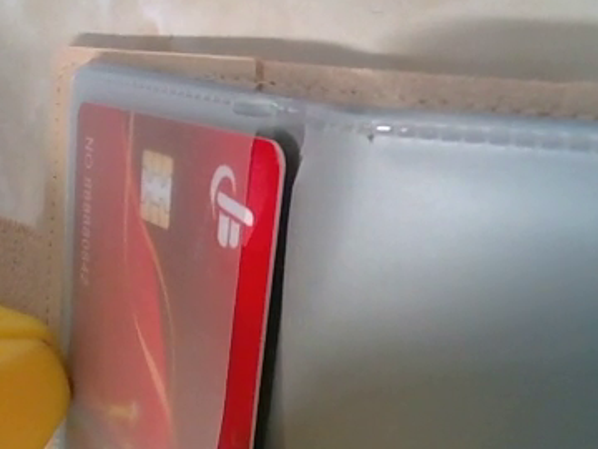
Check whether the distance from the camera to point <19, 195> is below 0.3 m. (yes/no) yes
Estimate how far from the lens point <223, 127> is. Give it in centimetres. 9.3 cm from the camera.
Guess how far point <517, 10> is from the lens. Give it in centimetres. That's 7.6 cm.
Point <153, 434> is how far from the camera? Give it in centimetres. It's 10.8 cm away.
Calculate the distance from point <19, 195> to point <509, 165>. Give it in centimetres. I get 12.2 cm.
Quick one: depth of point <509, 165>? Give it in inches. Around 2.6 in.
